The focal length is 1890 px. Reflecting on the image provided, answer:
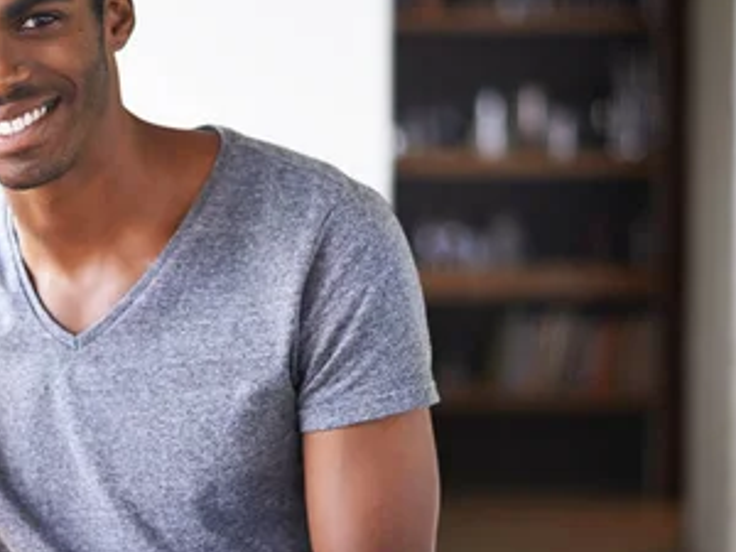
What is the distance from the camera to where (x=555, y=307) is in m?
7.45

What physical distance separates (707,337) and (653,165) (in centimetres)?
165

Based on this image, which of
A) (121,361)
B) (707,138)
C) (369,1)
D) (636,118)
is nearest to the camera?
(121,361)

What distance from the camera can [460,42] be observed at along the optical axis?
7.40 metres

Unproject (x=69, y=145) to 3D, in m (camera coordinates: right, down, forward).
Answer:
(-0.26, -0.11, 1.64)

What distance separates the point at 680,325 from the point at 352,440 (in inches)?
230

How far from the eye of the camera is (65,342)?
1629 millimetres

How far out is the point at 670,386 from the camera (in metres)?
7.26

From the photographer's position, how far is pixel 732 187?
515 cm

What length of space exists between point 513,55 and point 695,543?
2342 millimetres

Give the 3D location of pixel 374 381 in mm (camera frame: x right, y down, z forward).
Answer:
(5, 88, 1581)

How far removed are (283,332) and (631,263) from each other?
231 inches

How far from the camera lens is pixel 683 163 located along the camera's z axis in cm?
716

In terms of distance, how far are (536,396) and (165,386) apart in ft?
18.6

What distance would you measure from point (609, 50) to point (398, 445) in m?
5.98

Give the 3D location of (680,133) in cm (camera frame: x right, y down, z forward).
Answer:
(118, -54, 724)

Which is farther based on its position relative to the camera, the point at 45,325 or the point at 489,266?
the point at 489,266

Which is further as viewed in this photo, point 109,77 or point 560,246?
point 560,246

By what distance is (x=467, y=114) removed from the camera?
24.2ft

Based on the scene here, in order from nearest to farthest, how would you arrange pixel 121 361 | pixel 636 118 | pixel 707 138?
1. pixel 121 361
2. pixel 707 138
3. pixel 636 118

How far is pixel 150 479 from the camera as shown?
1.61 metres

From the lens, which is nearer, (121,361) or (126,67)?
(121,361)

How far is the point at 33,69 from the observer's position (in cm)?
162
